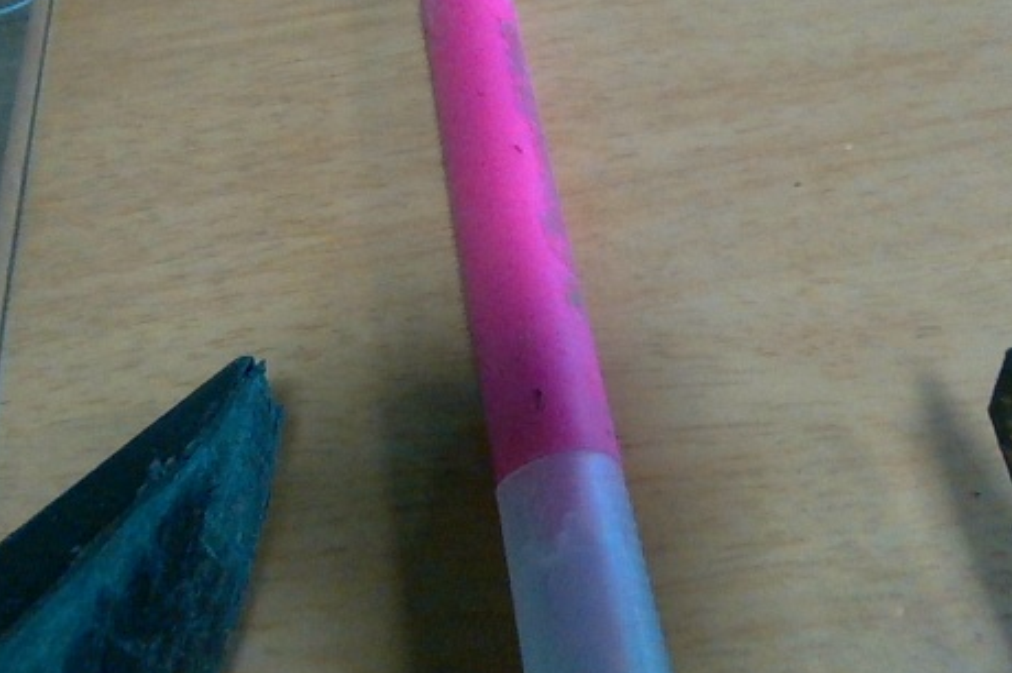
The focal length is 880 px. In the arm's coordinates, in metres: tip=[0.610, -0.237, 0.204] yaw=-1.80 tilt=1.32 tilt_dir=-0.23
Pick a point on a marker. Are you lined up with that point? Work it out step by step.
Marker: at (518, 251)
Spot straight below the gripper: (610, 420)
Offset right in the image ≈ -0.011 m
Offset up in the image ≈ 0.023 m
Image right, in the arm's axes = (cos(yaw), sin(yaw)) = (cos(-1.80), sin(-1.80)) = (-0.227, -0.974)
Image up, in the arm's axes = (-sin(yaw), cos(yaw)) = (0.974, -0.227)
Move = offset right × image right + offset up × image up = -0.011 × (-0.227, -0.974) + 0.023 × (0.974, -0.227) = (0.025, 0.005) m
Target = tip + move = (0.610, -0.237) + (0.025, 0.005) = (0.635, -0.232) m
Distance to move = √(0.025² + 0.005²) = 0.025 m
Lined up (within 0.02 m)? 0.025 ≥ 0.02, so no
